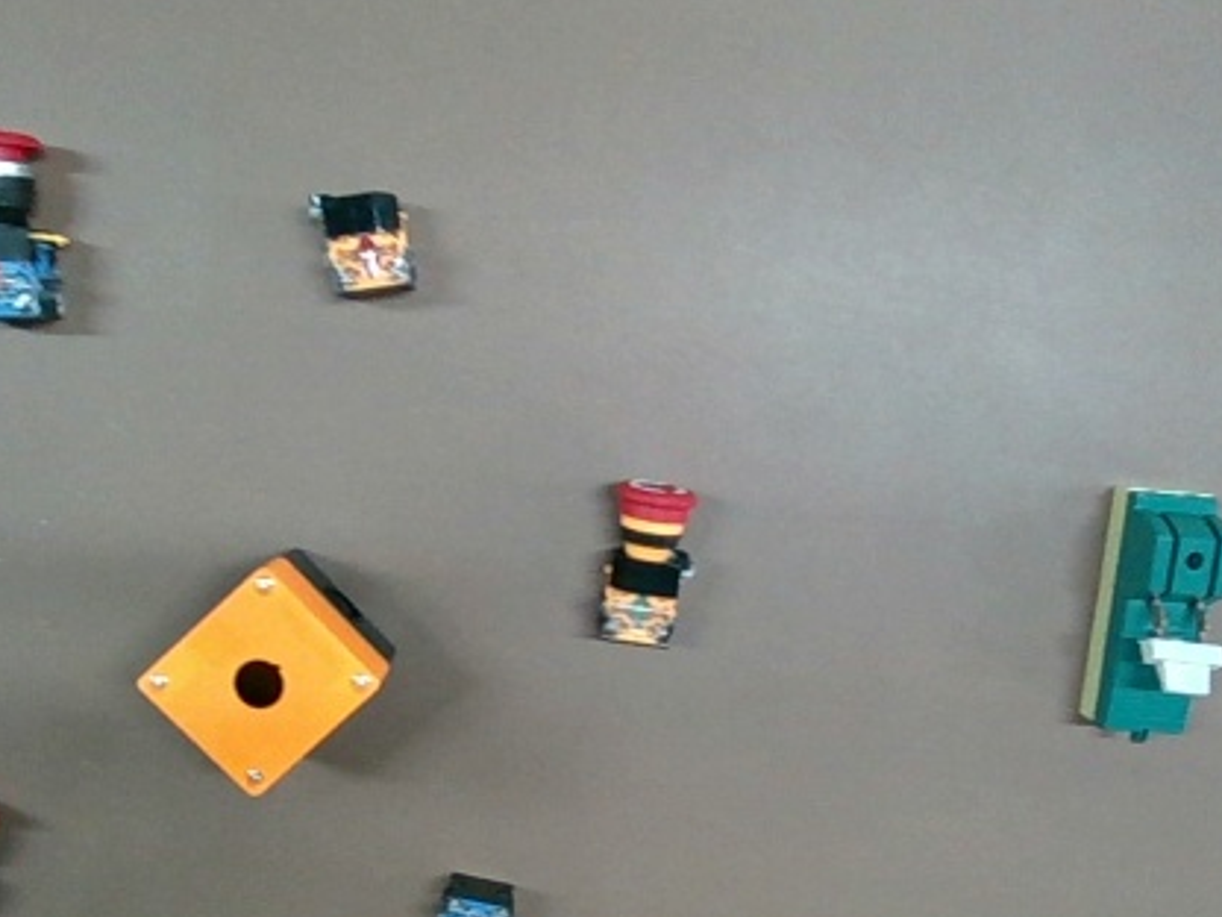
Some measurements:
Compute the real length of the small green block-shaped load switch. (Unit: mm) 121
